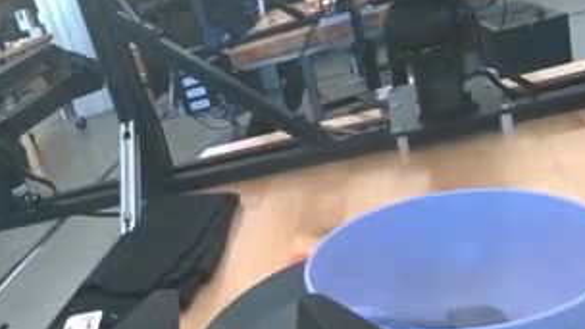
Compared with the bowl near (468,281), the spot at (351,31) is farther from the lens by 1519 mm.
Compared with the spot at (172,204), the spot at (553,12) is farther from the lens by 1628 mm.
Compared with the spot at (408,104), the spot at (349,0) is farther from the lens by 1164 mm.
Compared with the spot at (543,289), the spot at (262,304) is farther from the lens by 90 mm.
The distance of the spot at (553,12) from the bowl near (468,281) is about 2172 mm.
